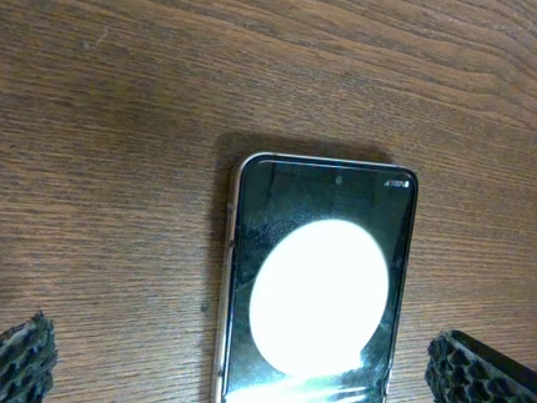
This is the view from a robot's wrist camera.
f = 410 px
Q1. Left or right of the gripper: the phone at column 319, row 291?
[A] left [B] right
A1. B

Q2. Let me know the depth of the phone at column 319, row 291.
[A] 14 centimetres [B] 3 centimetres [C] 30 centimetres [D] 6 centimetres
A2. A

